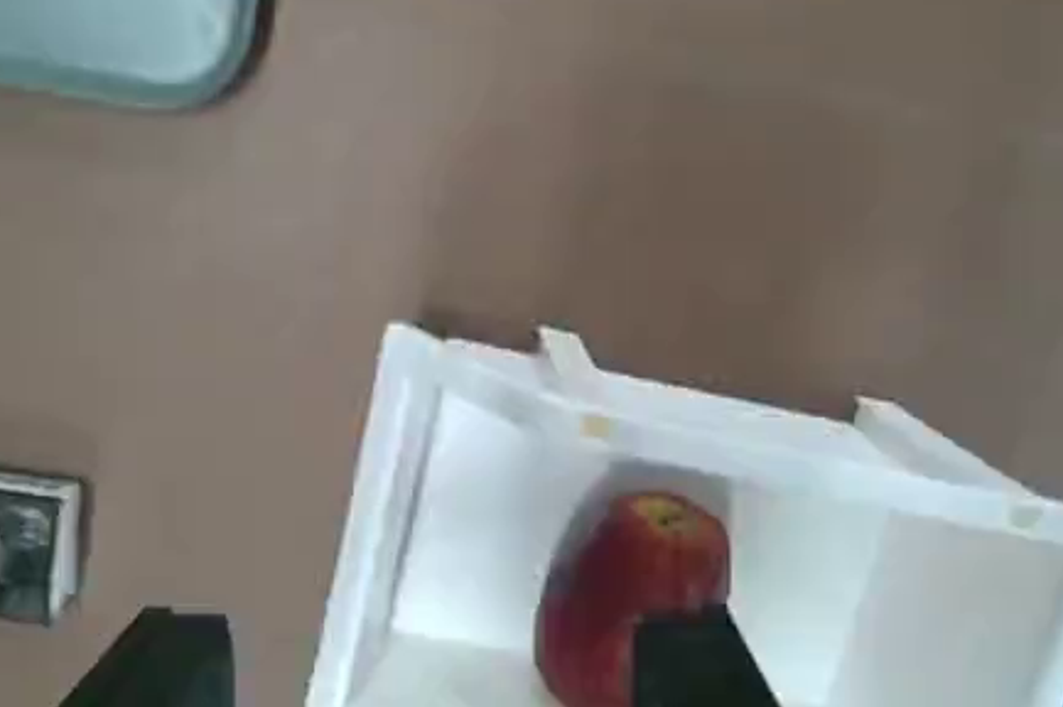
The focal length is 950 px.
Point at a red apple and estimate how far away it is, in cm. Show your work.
Position in the image: (656, 553)
Edge pixels: (554, 692), (696, 507)
Size in pixels = sqrt((696 - 554)^2 + (692 - 507)^2) = 233 px
Physical size: about 8.4 cm
Distance = focal length * physical size / size in pixels = 950 * 8.4 / 233 = 34.2 cm
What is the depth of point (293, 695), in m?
0.400
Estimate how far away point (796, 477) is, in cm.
27.5
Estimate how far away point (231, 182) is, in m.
0.356
